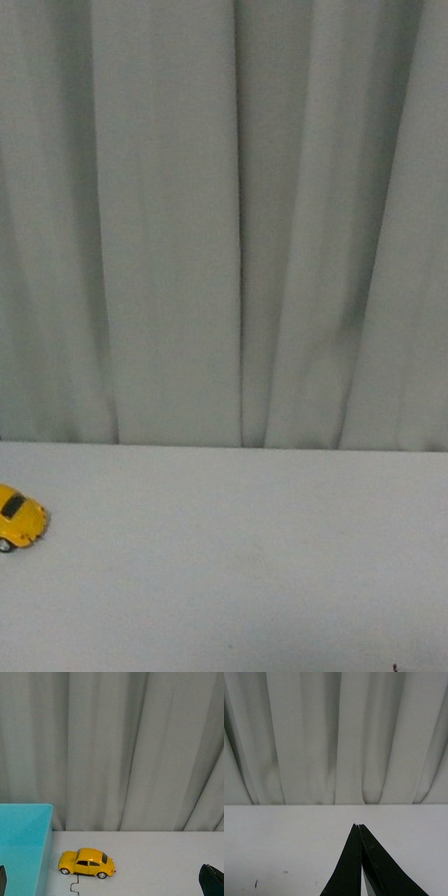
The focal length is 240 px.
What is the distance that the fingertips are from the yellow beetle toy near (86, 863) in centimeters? 33.7
